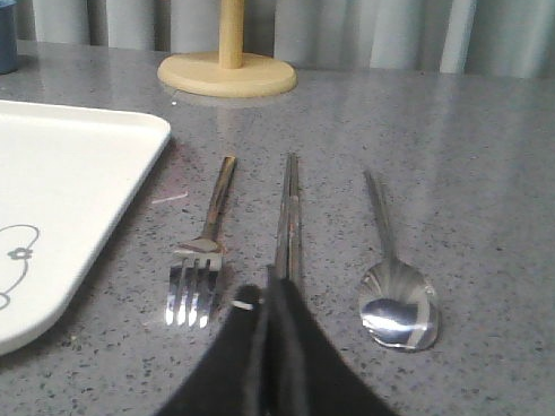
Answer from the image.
Can you tell how far the spot at [475, 271] is from the camera? Use millimetres. -> The camera sees the spot at [475, 271] at a depth of 299mm.
What's the camera depth reading for the spot at [409, 133]? Use millimetres. -> The distance between the lens and the spot at [409, 133] is 479mm.
Please compute the straight-line distance between the spot at [166, 118] and the spot at [461, 364]. Use millimetres. -> Going straight from the spot at [166, 118] to the spot at [461, 364] covers 322mm.
How far is it from the spot at [423, 345] over to the spot at [409, 133]? Use millimetres. -> The estimated distance from the spot at [409, 133] to the spot at [423, 345] is 270mm.
Range to the spot at [423, 345]? Use millimetres. -> By my estimate, the spot at [423, 345] is 244mm from the camera.
What is the distance between the camera and the spot at [147, 400]? Use millimetres. -> The depth of the spot at [147, 400] is 207mm.
Estimate how far from the lens the spot at [464, 111] is. Use millimetres. -> In camera coordinates, the spot at [464, 111] has a depth of 547mm.
Is the spot at [461, 364] at a shallower depth than the spot at [166, 118]? Yes or no? -> yes
